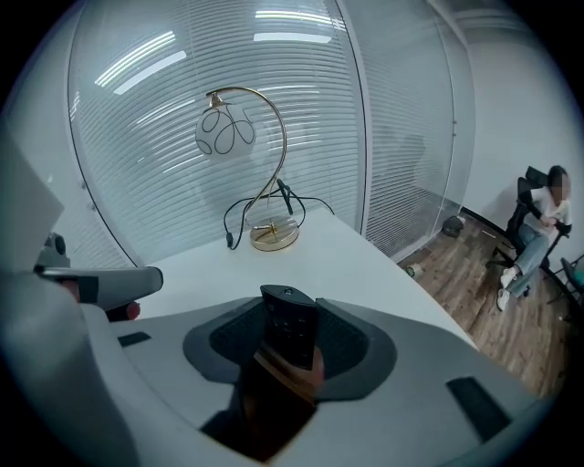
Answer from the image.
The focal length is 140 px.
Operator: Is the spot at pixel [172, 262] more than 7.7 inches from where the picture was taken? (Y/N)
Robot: Y.
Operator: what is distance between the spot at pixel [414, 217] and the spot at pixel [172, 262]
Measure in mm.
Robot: 1425 millimeters.
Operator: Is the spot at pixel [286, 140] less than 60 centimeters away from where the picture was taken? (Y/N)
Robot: Y.
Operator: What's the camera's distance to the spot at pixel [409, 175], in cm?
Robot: 60.4 centimeters.
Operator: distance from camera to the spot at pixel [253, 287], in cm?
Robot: 29.4 centimeters.
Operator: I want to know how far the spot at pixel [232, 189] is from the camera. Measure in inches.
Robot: 16.6 inches.
